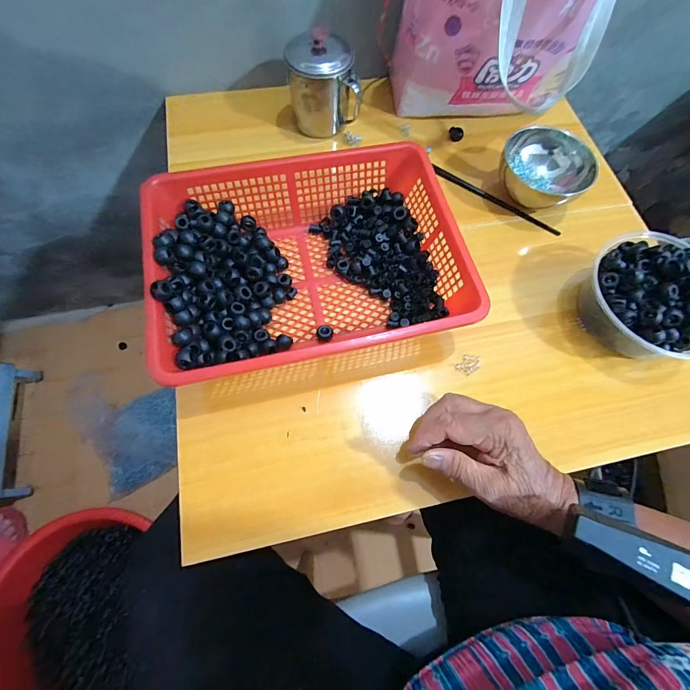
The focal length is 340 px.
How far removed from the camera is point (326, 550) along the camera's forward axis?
0.733 meters

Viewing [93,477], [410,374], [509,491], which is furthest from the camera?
[93,477]

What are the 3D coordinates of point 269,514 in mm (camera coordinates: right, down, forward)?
(-67, 151, 306)

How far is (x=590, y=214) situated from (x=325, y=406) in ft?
1.406

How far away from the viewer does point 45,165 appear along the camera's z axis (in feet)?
1.872

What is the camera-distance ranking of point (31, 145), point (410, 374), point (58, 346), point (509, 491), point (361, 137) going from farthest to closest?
point (58, 346)
point (31, 145)
point (361, 137)
point (410, 374)
point (509, 491)

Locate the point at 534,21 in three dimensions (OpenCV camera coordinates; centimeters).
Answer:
(20.0, -34.2, 36.4)

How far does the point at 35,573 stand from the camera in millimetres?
626

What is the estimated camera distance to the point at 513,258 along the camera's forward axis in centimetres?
43.0

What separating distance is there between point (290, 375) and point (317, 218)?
0.649 ft

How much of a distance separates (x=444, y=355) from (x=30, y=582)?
32.55 inches

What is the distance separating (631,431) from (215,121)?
0.654 metres

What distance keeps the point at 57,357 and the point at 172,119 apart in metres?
0.717

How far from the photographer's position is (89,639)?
0.602 m

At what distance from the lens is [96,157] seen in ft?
1.834

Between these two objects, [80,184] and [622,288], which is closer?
[622,288]

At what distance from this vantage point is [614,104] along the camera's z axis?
0.666 m

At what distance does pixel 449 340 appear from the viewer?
377 millimetres

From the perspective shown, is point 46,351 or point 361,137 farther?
point 46,351

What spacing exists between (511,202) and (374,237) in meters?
0.196

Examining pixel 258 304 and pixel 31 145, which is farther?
pixel 31 145

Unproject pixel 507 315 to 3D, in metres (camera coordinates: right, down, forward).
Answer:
(0.186, -0.034, 0.394)

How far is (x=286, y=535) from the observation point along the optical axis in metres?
0.301
